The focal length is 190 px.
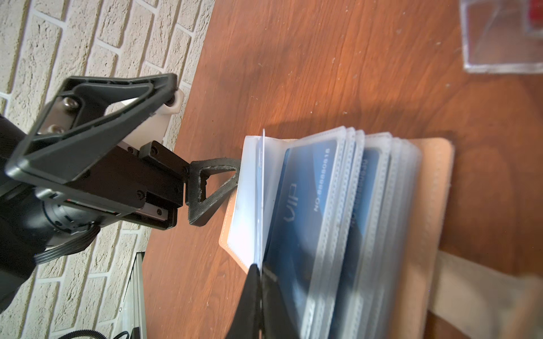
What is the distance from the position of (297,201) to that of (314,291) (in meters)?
0.038

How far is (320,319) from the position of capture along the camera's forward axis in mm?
70

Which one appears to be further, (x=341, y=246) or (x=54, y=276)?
(x=54, y=276)

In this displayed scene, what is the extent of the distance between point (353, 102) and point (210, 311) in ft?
0.709

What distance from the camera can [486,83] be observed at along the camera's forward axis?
0.228 ft

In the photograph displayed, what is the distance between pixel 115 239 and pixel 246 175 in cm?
55.2

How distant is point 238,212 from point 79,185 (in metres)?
0.099

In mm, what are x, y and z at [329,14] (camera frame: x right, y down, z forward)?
(49, -103, 139)

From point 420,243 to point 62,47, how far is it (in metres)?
0.633

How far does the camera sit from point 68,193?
0.113m

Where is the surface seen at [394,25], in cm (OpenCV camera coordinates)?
(6.9, -6.8, 9.8)

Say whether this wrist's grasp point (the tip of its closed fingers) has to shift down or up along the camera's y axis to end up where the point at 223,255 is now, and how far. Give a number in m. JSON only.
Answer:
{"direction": "down", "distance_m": 0.034}

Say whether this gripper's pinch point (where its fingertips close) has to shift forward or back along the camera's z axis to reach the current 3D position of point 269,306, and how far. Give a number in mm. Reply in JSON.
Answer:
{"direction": "back", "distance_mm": 32}

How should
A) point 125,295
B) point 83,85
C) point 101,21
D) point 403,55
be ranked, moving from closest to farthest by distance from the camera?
point 403,55 → point 83,85 → point 101,21 → point 125,295

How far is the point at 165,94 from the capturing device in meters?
0.106

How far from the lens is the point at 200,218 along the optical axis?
19.3 cm

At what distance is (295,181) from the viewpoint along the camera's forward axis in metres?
0.105

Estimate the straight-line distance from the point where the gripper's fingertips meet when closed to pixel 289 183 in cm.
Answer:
4.7

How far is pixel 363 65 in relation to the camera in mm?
109

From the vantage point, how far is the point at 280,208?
11.1 cm

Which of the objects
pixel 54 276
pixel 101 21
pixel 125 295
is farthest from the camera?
pixel 125 295

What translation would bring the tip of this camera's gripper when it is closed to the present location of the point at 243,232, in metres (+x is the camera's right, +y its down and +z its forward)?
(-0.013, -0.008, 0.038)

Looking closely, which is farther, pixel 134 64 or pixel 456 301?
pixel 134 64

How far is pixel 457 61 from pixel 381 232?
7.1 cm

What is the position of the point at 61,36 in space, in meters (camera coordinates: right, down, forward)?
(-0.413, -0.250, 0.392)

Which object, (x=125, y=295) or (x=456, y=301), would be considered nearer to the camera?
(x=456, y=301)

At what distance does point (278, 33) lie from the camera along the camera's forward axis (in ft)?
0.621
